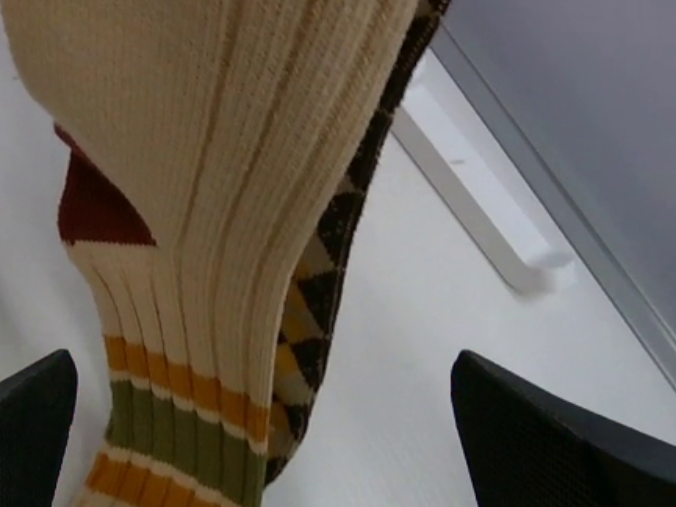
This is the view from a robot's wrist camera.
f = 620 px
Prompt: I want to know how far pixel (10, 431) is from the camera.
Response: 4 inches.

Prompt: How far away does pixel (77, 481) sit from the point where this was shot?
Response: 9 inches.

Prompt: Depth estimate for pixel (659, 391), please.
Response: 15 inches.

